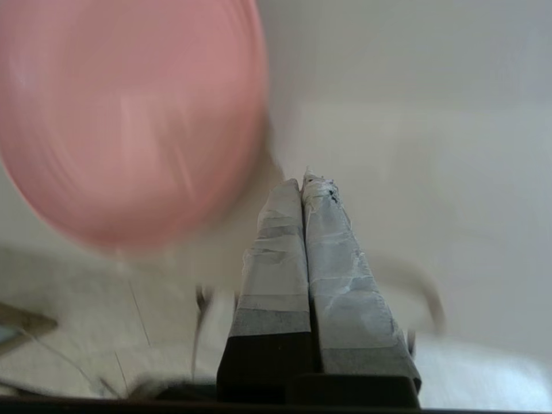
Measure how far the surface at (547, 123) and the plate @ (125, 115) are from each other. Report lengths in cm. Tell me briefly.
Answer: Close to 21.9 cm.
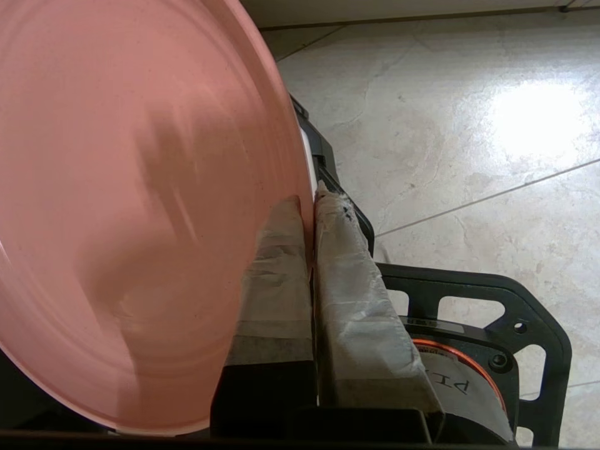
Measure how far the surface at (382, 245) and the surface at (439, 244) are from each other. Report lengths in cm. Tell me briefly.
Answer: Close to 8.8 cm.
